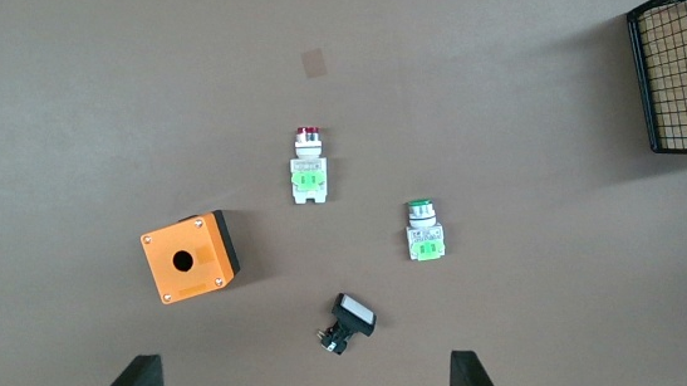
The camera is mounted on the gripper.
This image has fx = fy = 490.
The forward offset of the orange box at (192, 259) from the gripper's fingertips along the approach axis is 0.342m.
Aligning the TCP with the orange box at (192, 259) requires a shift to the left.
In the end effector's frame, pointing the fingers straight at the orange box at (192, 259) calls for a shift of 0.145m left and 0.051m down.
